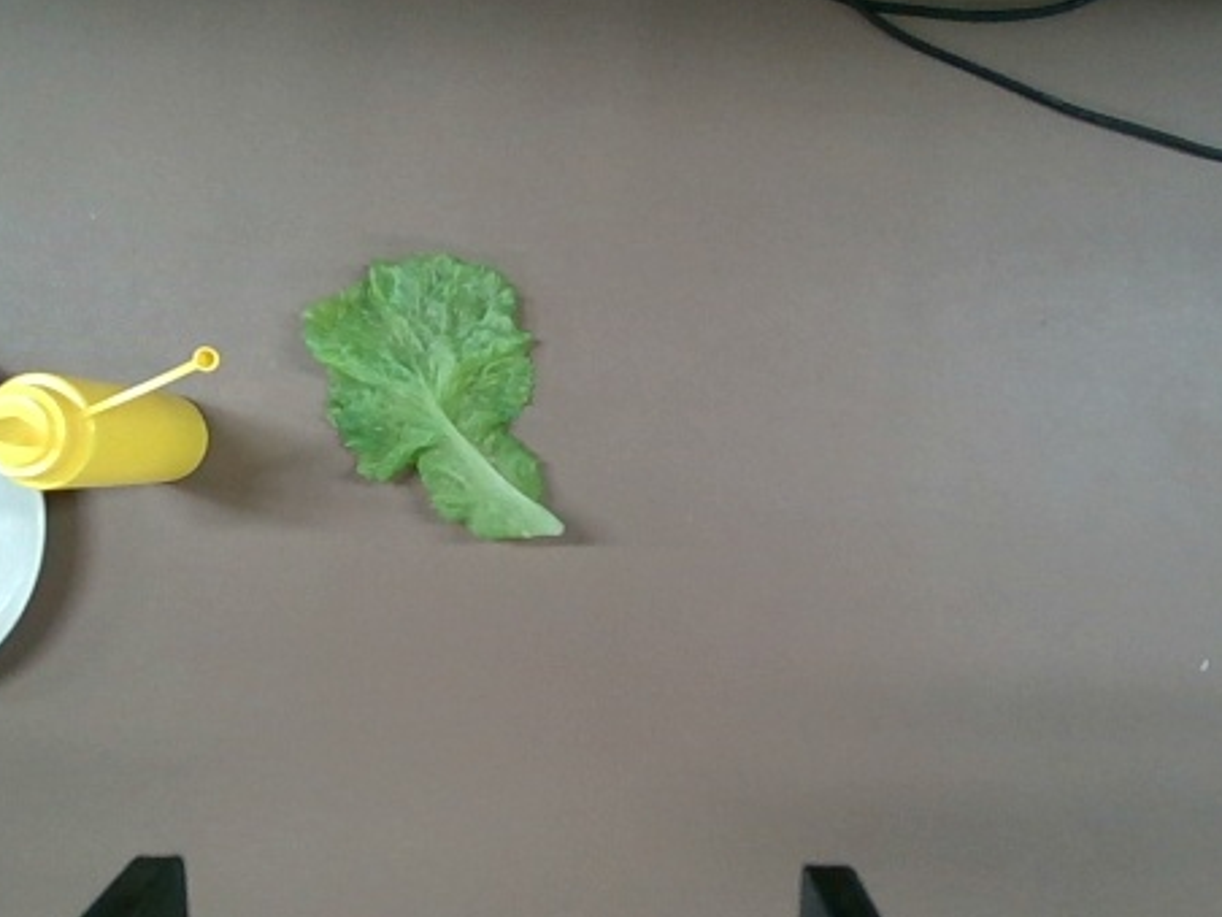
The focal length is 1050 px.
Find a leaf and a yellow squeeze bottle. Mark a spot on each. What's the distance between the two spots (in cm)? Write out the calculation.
Leaf: pixel (423, 347), depth ≈ 54.4 cm
Yellow squeeze bottle: pixel (58, 434), depth ≈ 41.4 cm
Offset across the image ≈ 13.8 cm
Depth offset = 54.4 - 41.4 = 13.0 cm
Total distance = √(offset across the image² + depth offset²) = √(13.8² + 13.0²) = 19.0 cm
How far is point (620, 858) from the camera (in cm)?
57.2
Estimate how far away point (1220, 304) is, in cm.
55.7
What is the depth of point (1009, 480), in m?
0.562
